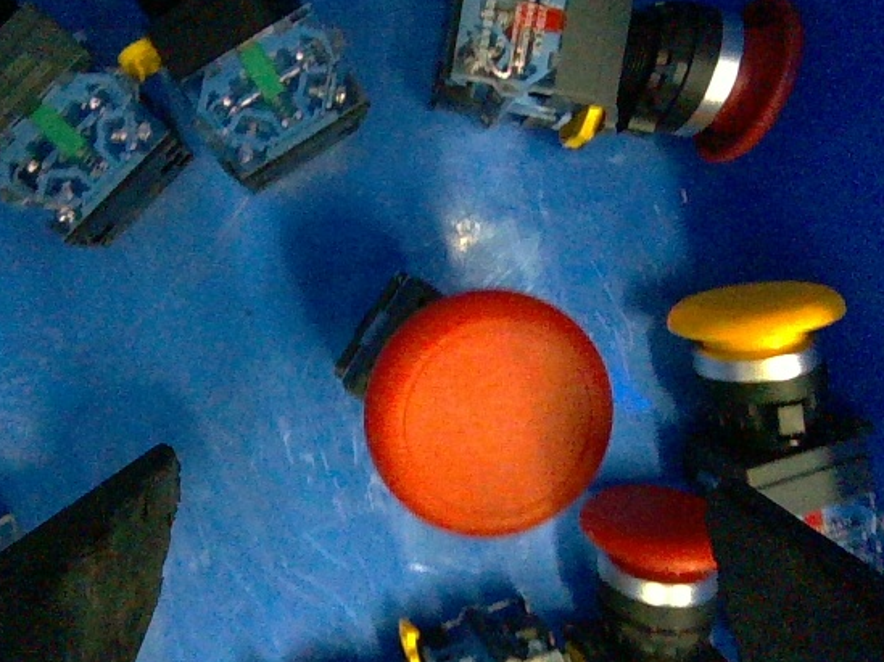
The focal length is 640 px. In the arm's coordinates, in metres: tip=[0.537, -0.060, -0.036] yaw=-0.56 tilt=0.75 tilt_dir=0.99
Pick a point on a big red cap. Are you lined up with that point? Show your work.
Big red cap: pixel (488, 411)
Spot straight below the gripper: (439, 475)
Gap right in the image ≈ 0.006 m
Gap up in the image ≈ 0.008 m
Image right, in the arm's axes = (cos(yaw), sin(yaw)) = (cos(-0.56), sin(-0.56)) = (0.847, -0.531)
Image up, in the arm's axes = (-sin(yaw), cos(yaw)) = (0.531, 0.847)
Move = gap right * image right + gap up * image up = 0.006 * (0.847, -0.531) + 0.008 * (0.531, 0.847) = (0.009, 0.004) m
New position = tip + move = (0.537, -0.060) + (0.009, 0.004) = (0.546, -0.056) m
Distance to move = sqrt(0.009^2 + 0.004^2) = 0.010 m
Lined up (within 0.02 m)? 0.010 < 0.02, so yes
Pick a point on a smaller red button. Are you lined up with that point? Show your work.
Smaller red button: pixel (648, 530)
Spot straight below the gripper: (439, 475)
Gap right in the image ≈ 0.057 m
Gap up in the image ≈ -0.012 m
Image right, in the arm's axes = (cos(yaw), sin(yaw)) = (cos(-0.56), sin(-0.56)) = (0.847, -0.531)
Image up, in the arm's axes = (-sin(yaw), cos(yaw)) = (0.531, 0.847)
Move = gap right * image right + gap up * image up = 0.057 * (0.847, -0.531) + (-0.012) * (0.531, 0.847) = (0.042, -0.040) m
New position = tip + move = (0.537, -0.060) + (0.042, -0.040) = (0.579, -0.100) m
Distance to move = sqrt(0.042^2 + (-0.040)^2) = 0.058 m
Lined up (within 0.02 m)? 0.058 >= 0.02, so no
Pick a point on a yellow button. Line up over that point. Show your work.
Yellow button: pixel (759, 319)
Spot straight below the gripper: (439, 475)
Gap right in the image ≈ 0.077 m
Gap up in the image ≈ 0.037 m
Image right, in the arm's axes = (cos(yaw), sin(yaw)) = (cos(-0.56), sin(-0.56)) = (0.847, -0.531)
Image up, in the arm's axes = (-sin(yaw), cos(yaw)) = (0.531, 0.847)
Move = gap right * image right + gap up * image up = 0.077 * (0.847, -0.531) + 0.037 * (0.531, 0.847) = (0.085, -0.010) m
New position = tip + move = (0.537, -0.060) + (0.085, -0.010) = (0.622, -0.070) m
Distance to move = sqrt(0.085^2 + (-0.010)^2) = 0.086 m
Already lined up (within 0.02 m)? 0.086 >= 0.02, so no
